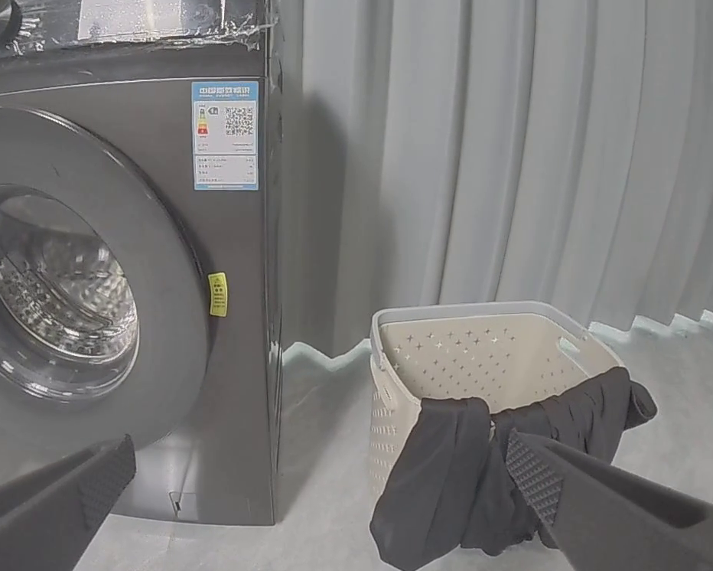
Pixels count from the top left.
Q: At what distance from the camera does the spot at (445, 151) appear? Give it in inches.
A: The spot at (445, 151) sits 36.7 in from the camera.
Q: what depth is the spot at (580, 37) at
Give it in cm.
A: From where the picture was taken, the spot at (580, 37) is about 86.5 cm away.
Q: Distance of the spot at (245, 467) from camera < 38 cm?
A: no
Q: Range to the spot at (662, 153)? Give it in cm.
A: The spot at (662, 153) has a depth from the camera of 107.5 cm.
